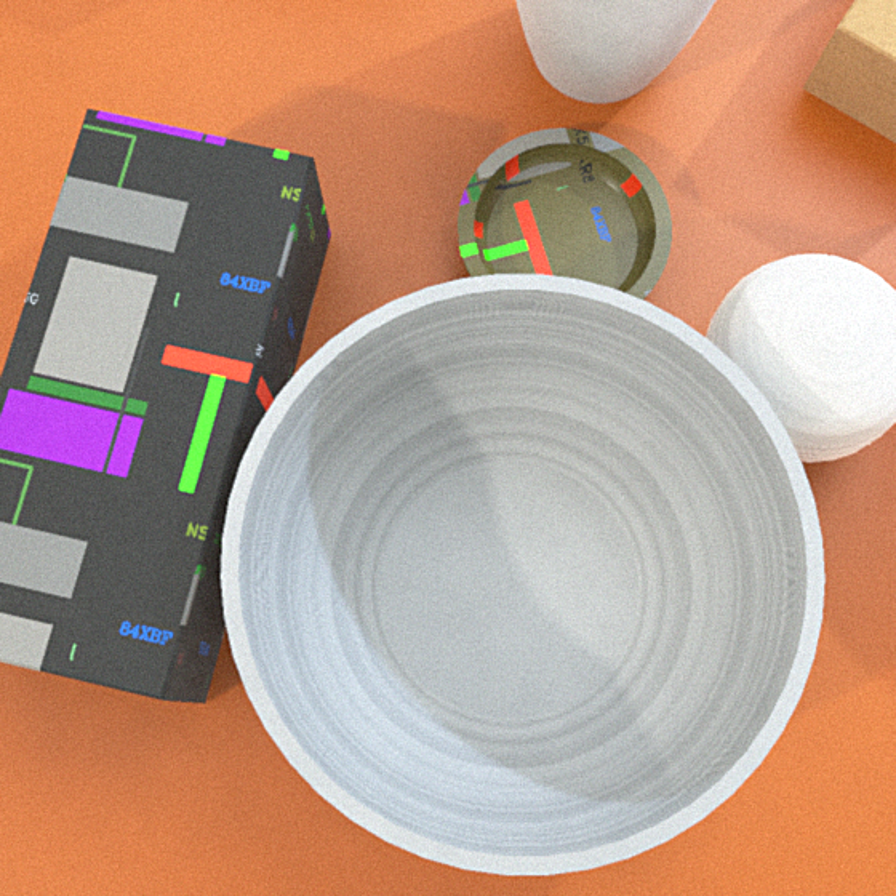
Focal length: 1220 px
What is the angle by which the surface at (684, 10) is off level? Approx. 86 deg.
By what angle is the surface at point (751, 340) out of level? Approx. 49 deg.
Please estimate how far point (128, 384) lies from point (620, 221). Approx. 15.3 centimeters.
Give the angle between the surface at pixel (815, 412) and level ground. Approx. 49 deg.
